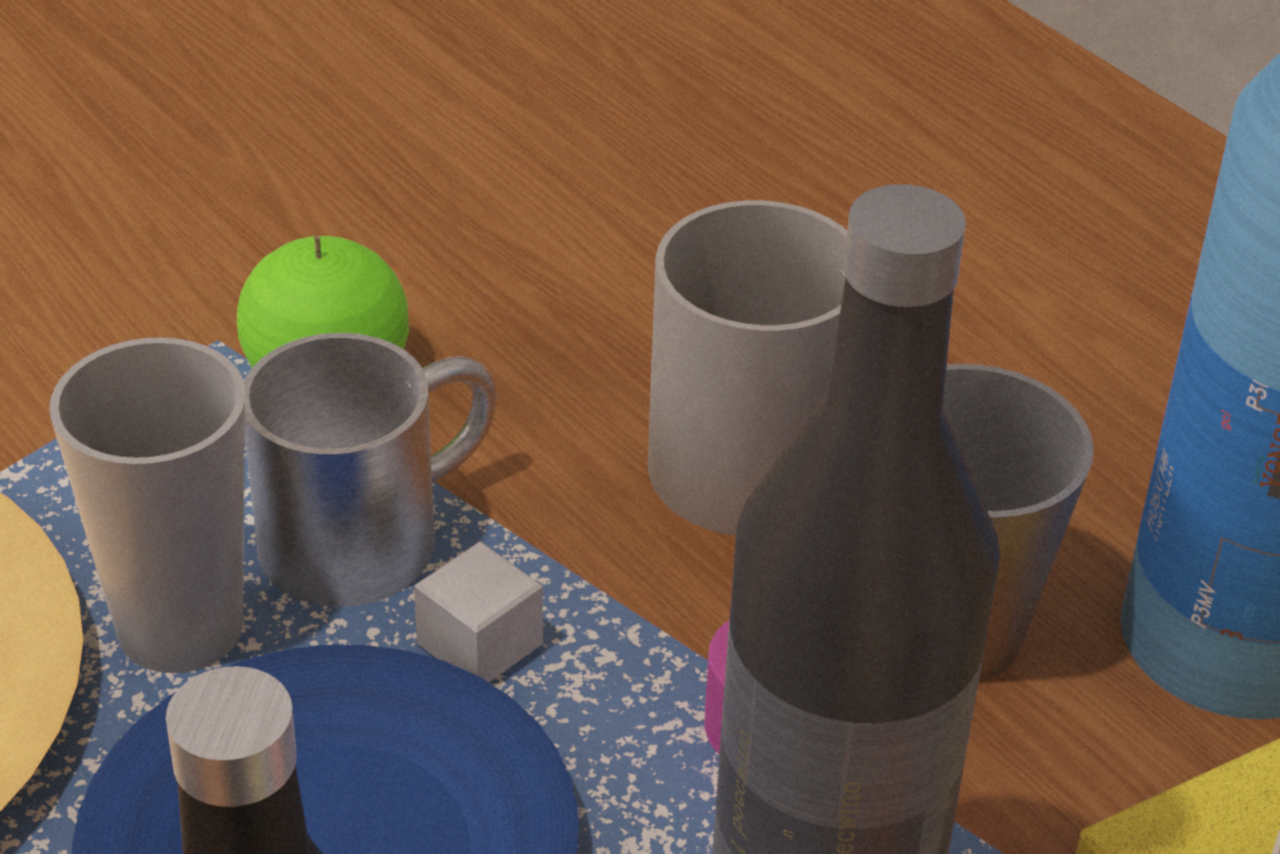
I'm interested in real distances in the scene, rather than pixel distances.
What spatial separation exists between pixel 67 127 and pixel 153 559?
37.9 centimetres

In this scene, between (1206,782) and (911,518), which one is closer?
(911,518)

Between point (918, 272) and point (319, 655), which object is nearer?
point (918, 272)

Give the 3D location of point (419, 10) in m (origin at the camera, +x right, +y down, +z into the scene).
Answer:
(-0.114, -0.215, 1.256)

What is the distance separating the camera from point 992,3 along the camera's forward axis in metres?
1.276

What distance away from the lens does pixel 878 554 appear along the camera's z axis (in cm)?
66.5

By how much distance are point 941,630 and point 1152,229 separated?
19.71 inches

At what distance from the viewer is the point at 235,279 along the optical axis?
1085 millimetres

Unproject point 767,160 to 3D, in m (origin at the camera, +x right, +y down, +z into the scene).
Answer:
(0.061, -0.127, 1.164)

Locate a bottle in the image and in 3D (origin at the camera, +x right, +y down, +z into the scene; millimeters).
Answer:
[862, 575], at (61, 41, 668)

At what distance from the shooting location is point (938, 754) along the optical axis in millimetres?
719

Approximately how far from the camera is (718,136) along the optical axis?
46.39 inches

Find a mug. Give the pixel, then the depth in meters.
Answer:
[360,493], 0.897 meters

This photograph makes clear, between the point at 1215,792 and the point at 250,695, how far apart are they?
39.0 cm

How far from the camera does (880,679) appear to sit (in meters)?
0.684

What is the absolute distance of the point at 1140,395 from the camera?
1041mm

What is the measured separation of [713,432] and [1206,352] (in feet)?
0.659

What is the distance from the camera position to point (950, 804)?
29.46 inches
